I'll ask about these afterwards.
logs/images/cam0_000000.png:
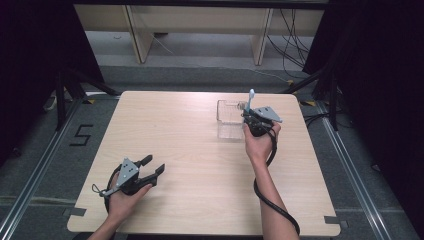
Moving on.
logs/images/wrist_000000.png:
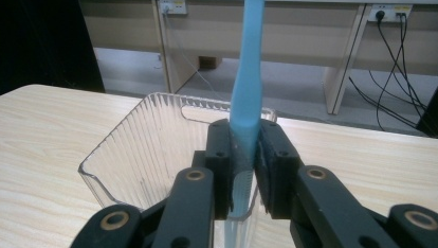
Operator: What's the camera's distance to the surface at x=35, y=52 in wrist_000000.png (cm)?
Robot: 113.0 cm.
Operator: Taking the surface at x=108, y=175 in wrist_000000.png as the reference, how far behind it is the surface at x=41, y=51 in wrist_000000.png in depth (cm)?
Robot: 98.4 cm.
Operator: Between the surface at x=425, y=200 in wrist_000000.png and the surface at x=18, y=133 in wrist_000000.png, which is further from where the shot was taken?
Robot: The surface at x=18, y=133 in wrist_000000.png.
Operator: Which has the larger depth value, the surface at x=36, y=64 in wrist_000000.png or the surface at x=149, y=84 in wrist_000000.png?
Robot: The surface at x=149, y=84 in wrist_000000.png.
